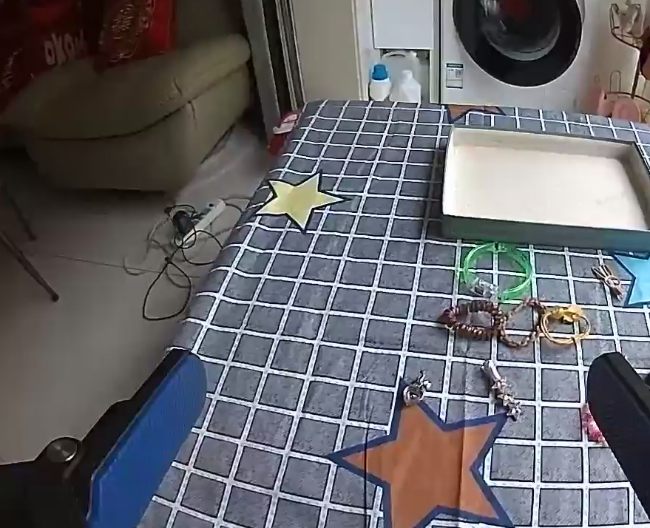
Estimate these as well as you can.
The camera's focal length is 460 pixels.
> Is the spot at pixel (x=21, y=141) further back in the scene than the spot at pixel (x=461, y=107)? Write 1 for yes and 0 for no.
1
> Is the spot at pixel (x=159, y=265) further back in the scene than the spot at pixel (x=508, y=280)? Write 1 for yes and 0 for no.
1
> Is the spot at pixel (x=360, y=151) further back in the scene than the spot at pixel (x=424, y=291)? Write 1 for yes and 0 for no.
1
